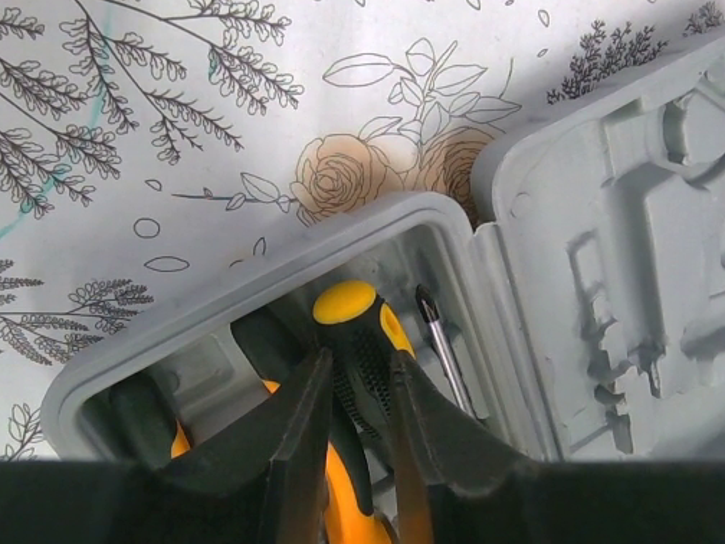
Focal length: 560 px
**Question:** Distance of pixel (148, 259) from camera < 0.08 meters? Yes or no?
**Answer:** no

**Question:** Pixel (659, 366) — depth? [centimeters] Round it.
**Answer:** approx. 21 centimeters

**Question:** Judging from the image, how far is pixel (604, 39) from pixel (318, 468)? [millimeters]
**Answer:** approx. 158 millimeters

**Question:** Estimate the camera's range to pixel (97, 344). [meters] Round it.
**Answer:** approx. 0.15 meters

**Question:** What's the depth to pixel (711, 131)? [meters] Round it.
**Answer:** approx. 0.20 meters

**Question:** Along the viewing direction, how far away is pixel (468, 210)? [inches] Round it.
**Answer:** approx. 7 inches

